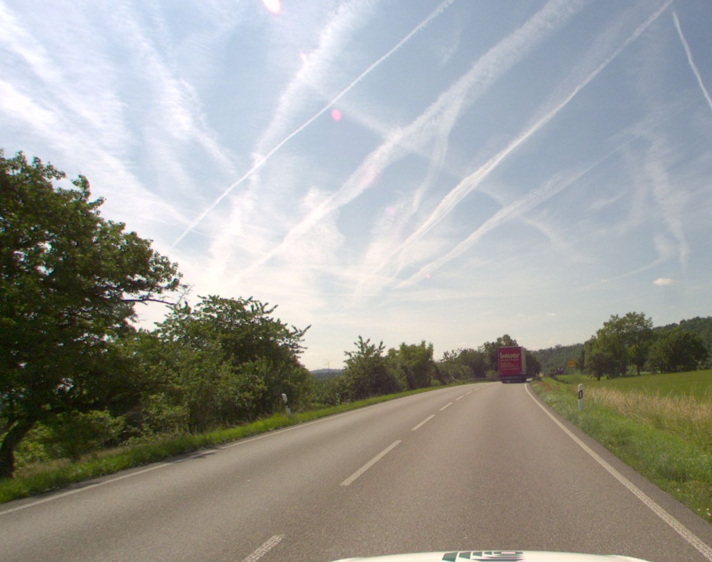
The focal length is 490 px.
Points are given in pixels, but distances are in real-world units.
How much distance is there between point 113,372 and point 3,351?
3360 mm

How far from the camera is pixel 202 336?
32790 millimetres

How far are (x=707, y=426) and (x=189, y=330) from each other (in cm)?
2929

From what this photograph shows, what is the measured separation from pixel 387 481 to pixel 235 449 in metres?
4.99

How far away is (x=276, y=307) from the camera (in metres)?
34.3

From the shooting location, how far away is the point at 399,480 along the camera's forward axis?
6.48 m

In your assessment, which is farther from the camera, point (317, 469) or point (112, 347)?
point (112, 347)

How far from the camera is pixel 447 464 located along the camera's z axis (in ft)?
23.9

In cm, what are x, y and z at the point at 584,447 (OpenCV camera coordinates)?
(415, 297, 809)

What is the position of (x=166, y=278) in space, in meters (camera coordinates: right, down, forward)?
(-4.62, 0.05, 14.40)

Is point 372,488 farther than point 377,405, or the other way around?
point 377,405

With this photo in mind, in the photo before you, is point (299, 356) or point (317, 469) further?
point (299, 356)

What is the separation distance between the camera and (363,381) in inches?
1487

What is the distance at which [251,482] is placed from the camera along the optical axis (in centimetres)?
692

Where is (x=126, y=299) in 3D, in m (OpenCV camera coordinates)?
(-5.32, 0.57, 13.75)

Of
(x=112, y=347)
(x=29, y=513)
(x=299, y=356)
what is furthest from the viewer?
(x=299, y=356)

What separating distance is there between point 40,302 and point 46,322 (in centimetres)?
328

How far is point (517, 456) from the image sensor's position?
7648mm

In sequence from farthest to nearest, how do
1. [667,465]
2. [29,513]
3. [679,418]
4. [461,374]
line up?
[461,374]
[679,418]
[29,513]
[667,465]

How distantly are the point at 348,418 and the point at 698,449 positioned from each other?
1133cm

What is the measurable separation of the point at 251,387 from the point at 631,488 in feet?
82.3

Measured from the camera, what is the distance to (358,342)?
38173 mm

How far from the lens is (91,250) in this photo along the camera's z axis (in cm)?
1315
